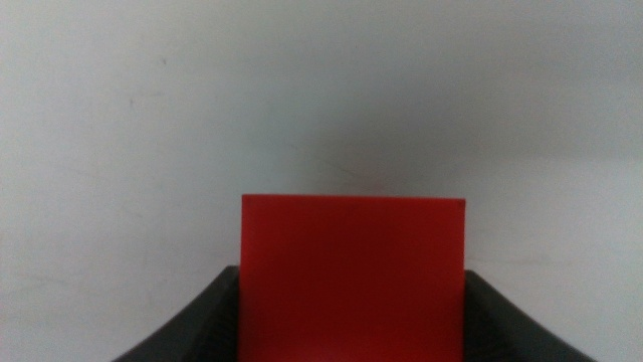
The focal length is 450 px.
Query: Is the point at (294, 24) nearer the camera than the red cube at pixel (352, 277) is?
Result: no
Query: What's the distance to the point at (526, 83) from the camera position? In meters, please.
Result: Maybe 0.166 m.
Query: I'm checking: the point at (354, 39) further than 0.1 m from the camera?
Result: yes
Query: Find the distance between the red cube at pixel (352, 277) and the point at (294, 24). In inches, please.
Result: That's roughly 4.1 in.
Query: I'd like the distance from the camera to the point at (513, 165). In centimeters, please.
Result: 16.4 cm or so.
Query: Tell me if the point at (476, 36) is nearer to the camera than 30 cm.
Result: yes
